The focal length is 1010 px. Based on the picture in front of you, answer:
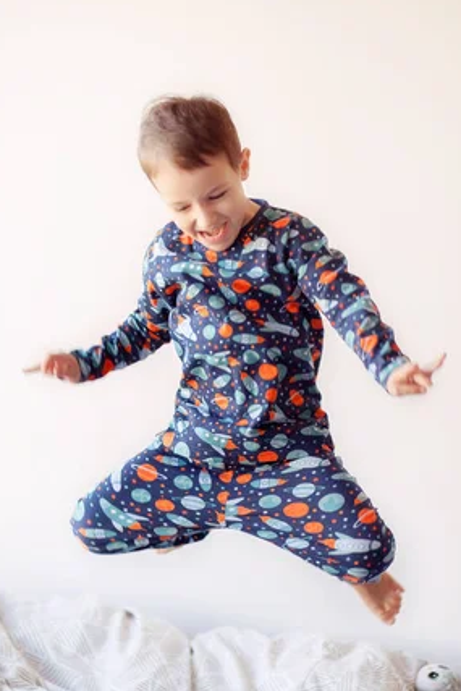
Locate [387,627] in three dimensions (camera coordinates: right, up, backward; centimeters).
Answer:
(37, -67, -238)

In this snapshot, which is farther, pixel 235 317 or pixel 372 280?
pixel 372 280

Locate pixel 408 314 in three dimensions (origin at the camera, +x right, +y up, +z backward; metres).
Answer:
(0.39, 0.07, -2.25)

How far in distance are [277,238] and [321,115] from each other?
770mm

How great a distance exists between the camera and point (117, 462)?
8.27ft

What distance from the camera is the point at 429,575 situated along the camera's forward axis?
7.61ft

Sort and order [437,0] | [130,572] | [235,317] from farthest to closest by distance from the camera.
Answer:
1. [130,572]
2. [437,0]
3. [235,317]

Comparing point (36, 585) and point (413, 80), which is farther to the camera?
point (36, 585)

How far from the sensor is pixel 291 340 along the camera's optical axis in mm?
1652

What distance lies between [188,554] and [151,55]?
1216 millimetres

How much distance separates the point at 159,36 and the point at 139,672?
4.71ft

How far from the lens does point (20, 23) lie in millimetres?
2514

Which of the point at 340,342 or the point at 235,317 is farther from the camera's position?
the point at 340,342

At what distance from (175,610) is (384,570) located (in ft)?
3.42

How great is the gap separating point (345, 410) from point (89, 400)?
2.13 feet

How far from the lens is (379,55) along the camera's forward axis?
2.22m

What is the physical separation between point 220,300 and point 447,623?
1120 millimetres

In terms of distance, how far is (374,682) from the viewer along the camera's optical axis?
1964 millimetres

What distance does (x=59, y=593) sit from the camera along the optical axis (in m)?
2.64

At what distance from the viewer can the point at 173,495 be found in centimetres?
170

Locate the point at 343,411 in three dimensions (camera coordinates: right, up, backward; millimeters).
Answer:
(260, -152, -2322)

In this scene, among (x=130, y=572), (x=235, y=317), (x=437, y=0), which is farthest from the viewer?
(x=130, y=572)

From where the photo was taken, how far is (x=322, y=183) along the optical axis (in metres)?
2.28
